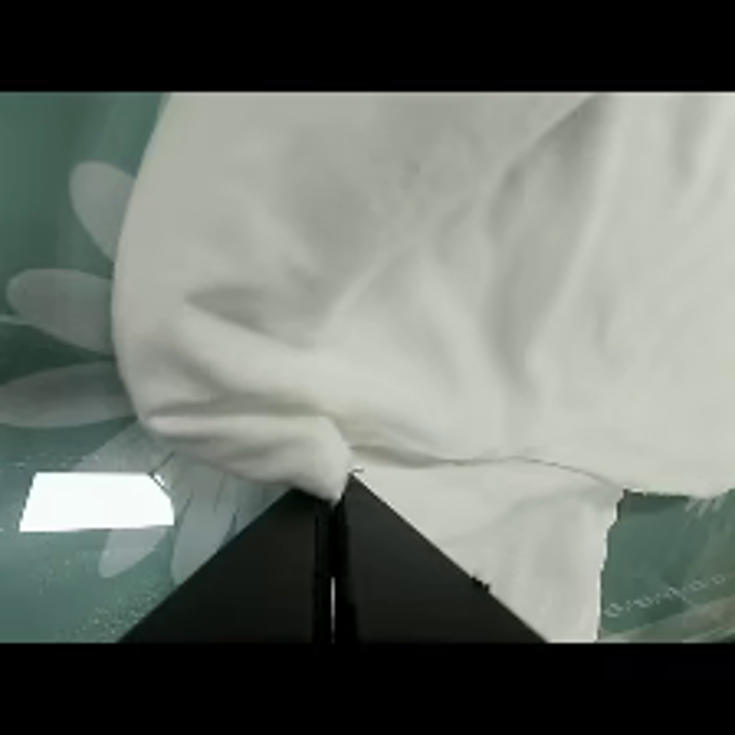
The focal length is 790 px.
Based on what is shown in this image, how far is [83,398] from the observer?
15.2 centimetres

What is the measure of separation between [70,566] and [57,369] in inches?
1.89

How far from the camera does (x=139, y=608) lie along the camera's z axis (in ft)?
0.609

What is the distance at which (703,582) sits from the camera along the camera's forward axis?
47.0 cm

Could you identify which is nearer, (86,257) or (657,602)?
(86,257)

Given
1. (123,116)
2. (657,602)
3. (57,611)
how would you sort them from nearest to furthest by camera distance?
(123,116), (57,611), (657,602)

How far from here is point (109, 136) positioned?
13.5 cm

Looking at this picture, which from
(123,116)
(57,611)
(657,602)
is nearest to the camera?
(123,116)

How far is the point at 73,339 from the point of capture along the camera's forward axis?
0.146 m

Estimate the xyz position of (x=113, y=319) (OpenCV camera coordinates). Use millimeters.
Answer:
(-43, -11, 146)

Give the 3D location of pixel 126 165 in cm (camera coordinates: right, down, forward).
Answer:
(-3.8, -3.8, 13.8)

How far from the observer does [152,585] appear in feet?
0.609

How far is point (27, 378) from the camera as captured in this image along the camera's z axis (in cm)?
14.3

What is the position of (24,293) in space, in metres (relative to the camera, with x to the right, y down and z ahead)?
(-0.055, -0.015, 0.136)

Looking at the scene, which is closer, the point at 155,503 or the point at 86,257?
the point at 86,257

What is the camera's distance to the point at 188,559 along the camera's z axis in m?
0.190

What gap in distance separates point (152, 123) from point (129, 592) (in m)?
0.105

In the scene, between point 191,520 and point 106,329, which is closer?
point 106,329

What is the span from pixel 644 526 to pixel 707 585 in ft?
0.459

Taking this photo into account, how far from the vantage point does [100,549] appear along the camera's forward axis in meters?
0.172

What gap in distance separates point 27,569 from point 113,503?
2.1 cm

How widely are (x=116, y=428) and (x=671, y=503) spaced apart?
0.308 m
